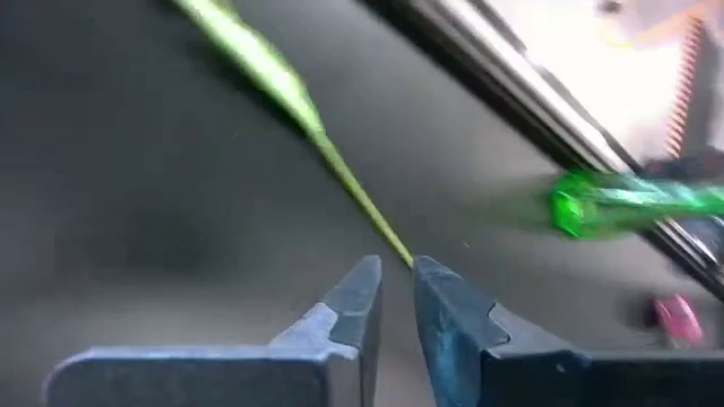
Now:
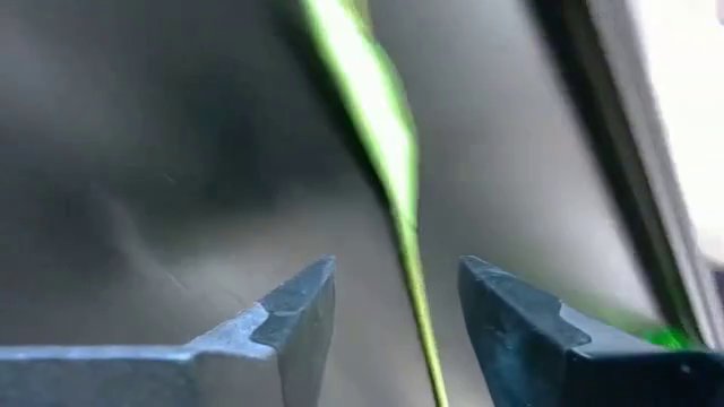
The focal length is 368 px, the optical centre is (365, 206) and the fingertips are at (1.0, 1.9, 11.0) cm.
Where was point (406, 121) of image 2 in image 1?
[291, 71]
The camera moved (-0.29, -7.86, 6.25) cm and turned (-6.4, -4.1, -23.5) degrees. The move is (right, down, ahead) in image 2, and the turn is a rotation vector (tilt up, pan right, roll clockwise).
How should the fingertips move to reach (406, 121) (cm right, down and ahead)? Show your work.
In image 1: (291, 71)
Lens distortion: small
Without the rotation = (291, 71) rotated by (6.4, 4.1, 23.5) degrees = (385, 10)
Shift in y = 10 - 121 = -111 px
Pixels from centre = 10 - 206 = -196 px
Depth = (focal length * move down - pixels from centre * move ahead) / shift = (368 * (-7.86) - (-196) * 6.25) / (-111) = (-2892.48 - (-1225)) / (-111) = -1667.48 / (-111) = 15.0 cm
Right of the camera = (x - centre x) * depth / focal length = (406 - 365) * 15.0 / 368 = 1.7 cm
Down from the camera = (y - centre y) * depth / focal length = (121 - 206) * 15.0 / 368 = -3.5 cm
From the fingertips = (right, down, depth) - fingertips = (1.7, -3.5, 15.0) - (1.0, 1.9, 11.0) = (0.7, -5.4, 4.0) cm
Between the fingers? no
